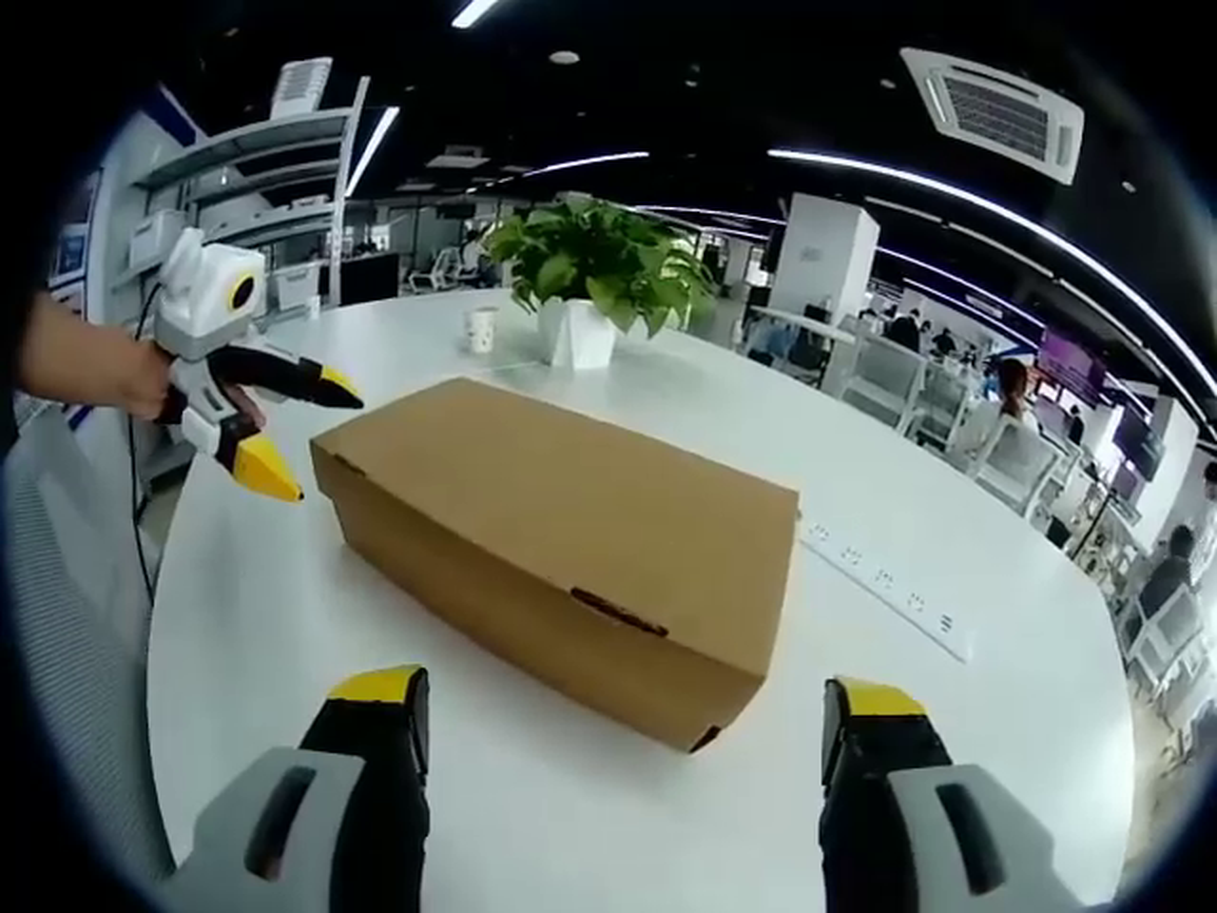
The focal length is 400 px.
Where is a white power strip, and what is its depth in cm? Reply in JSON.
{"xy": [885, 581], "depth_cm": 32.4}
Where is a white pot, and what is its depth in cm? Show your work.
Position in the image: (580, 337)
Endpoints: (542, 334), (617, 334)
Apparent size = 617 - 542 = 75 px
Actual size ≈ 12.8 cm
Depth = focal length × actual size / apparent size = 400 × 12.8 / 75 = 68.3 cm
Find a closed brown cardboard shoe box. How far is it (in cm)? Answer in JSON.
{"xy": [561, 543], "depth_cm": 17.2}
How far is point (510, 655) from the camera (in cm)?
20.5
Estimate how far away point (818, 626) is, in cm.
27.0
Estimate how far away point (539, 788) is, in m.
0.155
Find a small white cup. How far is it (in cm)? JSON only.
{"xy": [480, 333], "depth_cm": 67.6}
